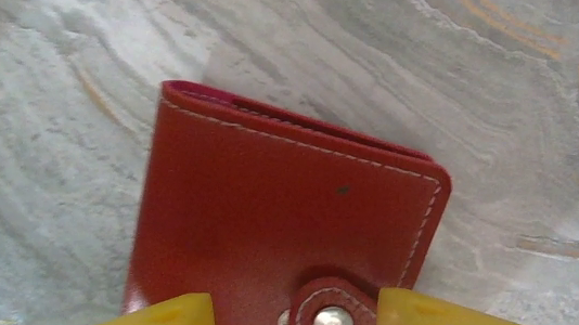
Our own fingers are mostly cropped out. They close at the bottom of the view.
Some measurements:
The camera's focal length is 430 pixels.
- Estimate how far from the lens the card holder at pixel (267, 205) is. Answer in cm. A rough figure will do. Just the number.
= 10
